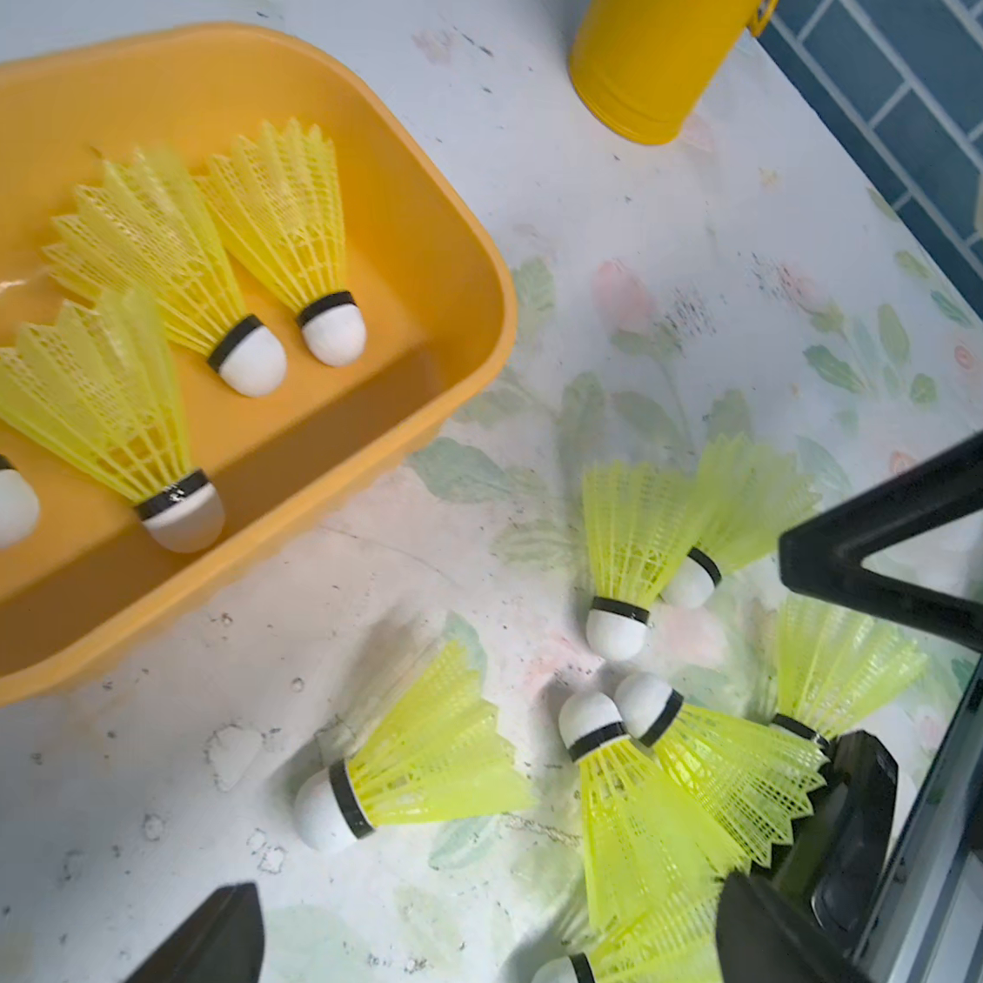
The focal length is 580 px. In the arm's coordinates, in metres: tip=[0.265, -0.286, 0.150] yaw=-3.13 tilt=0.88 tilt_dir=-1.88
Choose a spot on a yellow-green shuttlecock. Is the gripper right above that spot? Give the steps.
Yellow-green shuttlecock: at (429, 770)
Where the gripper would land: (368, 836)
Offset right in the picture ≈ 0.017 m
Offset up in the picture ≈ 0.019 m
Picture right, in the arm's axes = (cos(yaw), sin(yaw)) = (cos(-3.13), sin(-3.13)) = (-1.000, -0.012)
Picture up, in the arm's axes = (-sin(yaw), cos(yaw)) = (0.012, -1.000)
Move = offset right × picture right + offset up × picture up = 0.017 × (-1.000, -0.012) + 0.019 × (0.012, -1.000) = (-0.017, -0.019) m
New position = tip + move = (0.265, -0.286) + (-0.017, -0.019) = (0.248, -0.305) m
Length of the move = √((-0.017)² + (-0.019)²) = 0.025 m
Lined up (within 0.02 m)? 0.025 ≥ 0.02, so no
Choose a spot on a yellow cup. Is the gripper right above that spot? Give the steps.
Yellow cup: at (649, 49)
Where the gripper would land: (368, 836)
Offset right in the picture ≈ 0.136 m
Offset up in the picture ≈ 0.397 m
Picture right, in the arm's axes = (cos(yaw), sin(yaw)) = (cos(-3.13), sin(-3.13)) = (-1.000, -0.012)
Picture up, in the arm's axes = (-sin(yaw), cos(yaw)) = (0.012, -1.000)
Move = offset right × picture right + offset up × picture up = 0.136 × (-1.000, -0.012) + 0.397 × (0.012, -1.000) = (-0.131, -0.399) m
New position = tip + move = (0.265, -0.286) + (-0.131, -0.399) = (0.134, -0.685) m
Length of the move = √((-0.131)² + (-0.399)²) = 0.420 m
Lined up (within 0.02 m)? 0.420 ≥ 0.02, so no
